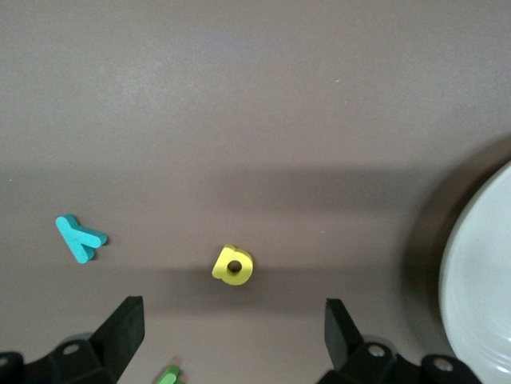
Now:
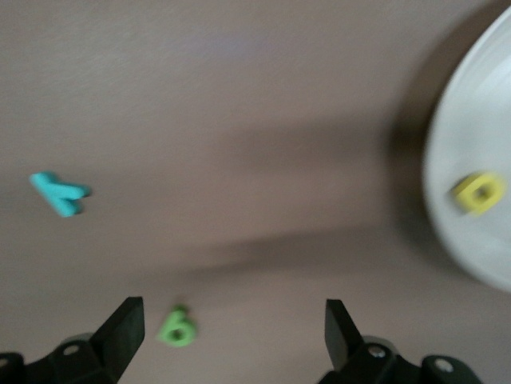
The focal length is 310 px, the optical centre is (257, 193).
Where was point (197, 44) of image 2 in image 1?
[244, 125]
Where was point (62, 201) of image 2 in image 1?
[81, 247]
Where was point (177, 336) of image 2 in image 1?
out of view
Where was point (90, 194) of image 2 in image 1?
[107, 242]
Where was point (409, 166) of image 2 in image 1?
[421, 266]
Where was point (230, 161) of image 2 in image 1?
[254, 234]
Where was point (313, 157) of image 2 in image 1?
[333, 243]
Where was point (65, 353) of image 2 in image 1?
on the gripper
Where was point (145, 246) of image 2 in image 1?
[153, 303]
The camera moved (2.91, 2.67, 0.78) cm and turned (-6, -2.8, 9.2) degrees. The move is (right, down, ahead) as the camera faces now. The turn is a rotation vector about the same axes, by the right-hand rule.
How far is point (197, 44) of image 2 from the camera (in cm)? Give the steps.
Match in image 1: (244, 125)
Lens distortion: small
Corrected for the turn = (244, 125) rotated by (6, 2.8, -9.2) degrees = (245, 92)
Parallax in x = 245 - 197 = 48 px
Pixels from centre = 245 - 257 = -12 px
Depth = (focal length * move right - pixels from centre * move ahead) / parallax = (310 * 2.91 - (-12) * 0.78) / 48 = (902.1 - (-9.36)) / 48 = 911.46 / 48 = 19.0 cm
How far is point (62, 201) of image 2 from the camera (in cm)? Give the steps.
Match in image 1: (81, 247)
Lens distortion: small
Corrected for the turn = (81, 247) rotated by (6, 2.8, -9.2) degrees = (111, 238)
Parallax in x = 111 - 62 = 49 px
Pixels from centre = 111 - 257 = -146 px
Depth = (focal length * move right - pixels from centre * move ahead) / parallax = (310 * 2.91 - (-146) * 0.78) / 49 = (902.1 - (-113.88)) / 49 = 1015.98 / 49 = 20.7 cm
